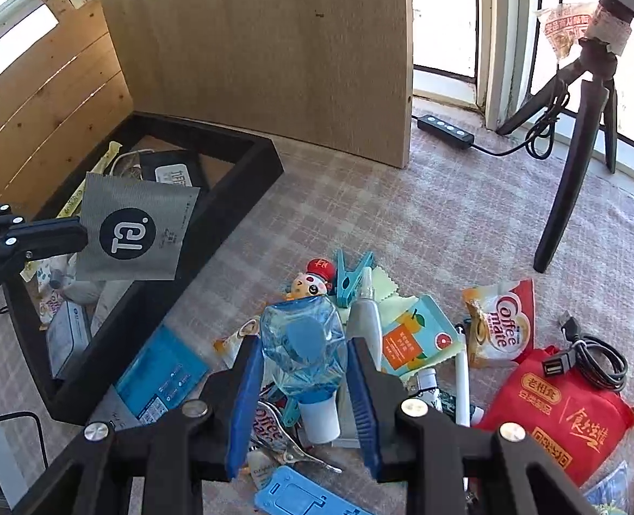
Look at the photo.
What is the distance between the camera and the thin grey packet at <135, 236>?
a) 0.179 meters b) 0.087 meters c) 0.371 meters d) 0.042 meters
a
How far does the thin grey packet at <135, 236> sit from the black tray at <227, 228>?
a) 0.148 meters b) 0.062 meters c) 0.096 meters d) 0.228 meters
a
Who is nearer to the camera, the black tray at <227, 228> or the point at <180, 143>?
a) the black tray at <227, 228> b) the point at <180, 143>
a
Which is farther away in this picture, the point at <288, 450> or the point at <378, 172>?
a) the point at <288, 450> b) the point at <378, 172>
b
Estimate depth: the point at <156, 287>.
a) 0.276 meters b) 0.128 meters
a
Please verify whether the lens is less than 0.35 meters from the point at <56, 232>.
a) No b) Yes
b
